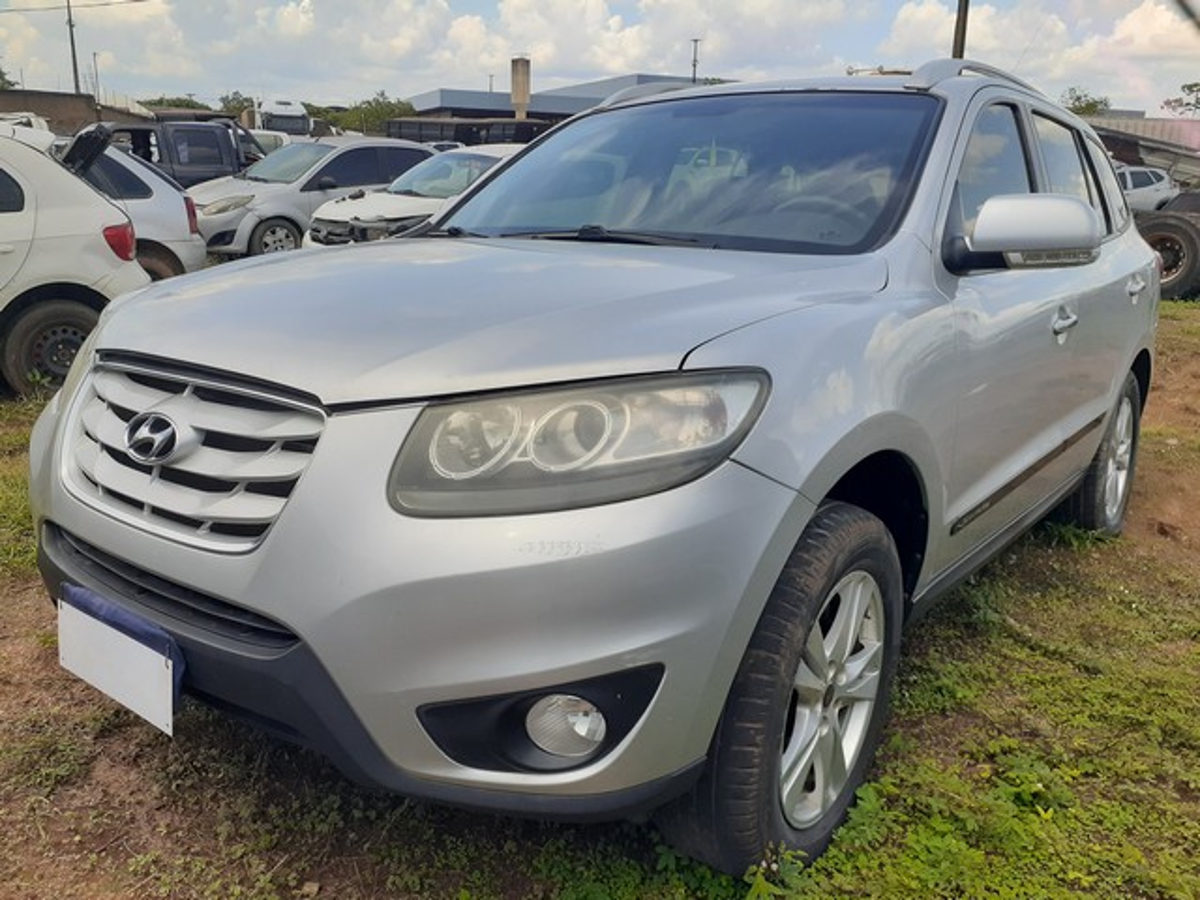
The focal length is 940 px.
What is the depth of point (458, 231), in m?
2.759
